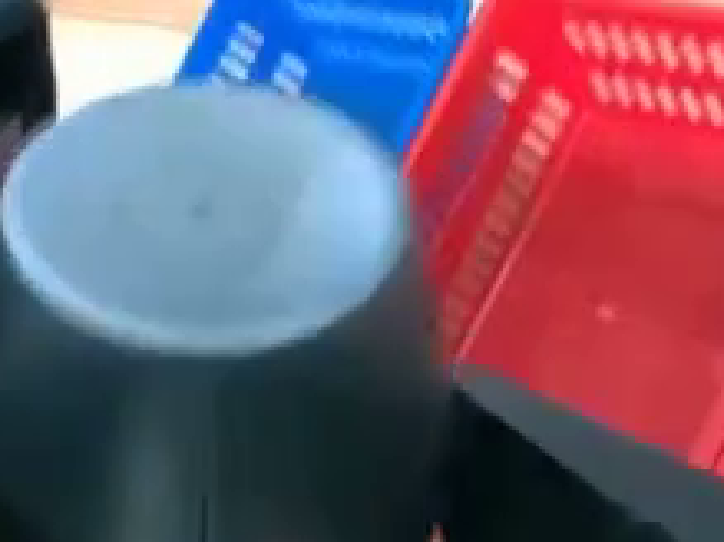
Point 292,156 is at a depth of 82 millimetres.
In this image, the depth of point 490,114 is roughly 343 millimetres.
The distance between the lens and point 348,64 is 416 millimetres.
